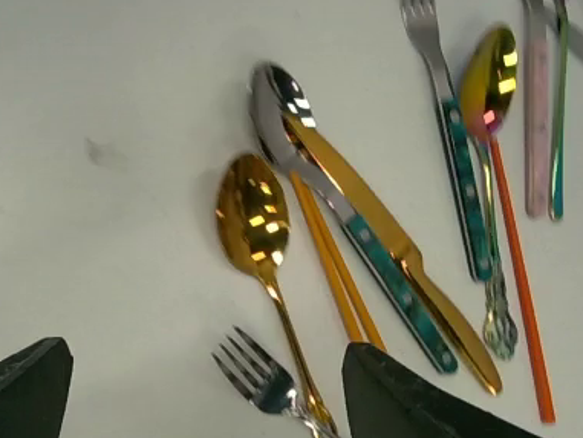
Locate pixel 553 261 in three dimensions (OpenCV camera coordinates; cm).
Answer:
(17.2, 2.9, 41.3)

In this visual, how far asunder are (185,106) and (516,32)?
23.3 cm

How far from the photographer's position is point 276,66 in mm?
321

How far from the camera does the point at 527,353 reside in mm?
396

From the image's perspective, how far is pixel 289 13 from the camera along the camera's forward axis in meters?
0.354

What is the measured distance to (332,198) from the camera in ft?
1.126

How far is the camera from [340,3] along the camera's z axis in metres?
0.369

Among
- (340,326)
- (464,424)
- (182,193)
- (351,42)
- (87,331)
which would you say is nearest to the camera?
(464,424)

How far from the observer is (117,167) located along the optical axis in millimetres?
302

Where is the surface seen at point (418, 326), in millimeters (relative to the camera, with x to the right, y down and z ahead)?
(74, 64, 355)

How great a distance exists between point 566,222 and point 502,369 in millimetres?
111

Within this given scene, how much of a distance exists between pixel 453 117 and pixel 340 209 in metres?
0.099

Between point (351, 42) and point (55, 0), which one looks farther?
point (351, 42)

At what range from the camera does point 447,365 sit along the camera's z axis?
36.1cm

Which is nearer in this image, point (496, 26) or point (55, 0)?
point (55, 0)

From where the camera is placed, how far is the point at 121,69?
31.0 centimetres

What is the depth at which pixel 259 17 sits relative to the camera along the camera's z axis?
34.6cm

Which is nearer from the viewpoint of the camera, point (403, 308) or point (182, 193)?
point (182, 193)

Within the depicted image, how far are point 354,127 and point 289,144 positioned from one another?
0.055 metres

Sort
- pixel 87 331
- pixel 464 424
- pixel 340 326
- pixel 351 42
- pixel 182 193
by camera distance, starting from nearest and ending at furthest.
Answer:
pixel 464 424, pixel 87 331, pixel 182 193, pixel 340 326, pixel 351 42

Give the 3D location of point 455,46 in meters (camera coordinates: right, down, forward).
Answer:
(0.101, -0.107, 0.400)

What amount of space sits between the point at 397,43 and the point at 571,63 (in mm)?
138

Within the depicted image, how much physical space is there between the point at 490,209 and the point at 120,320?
240 millimetres
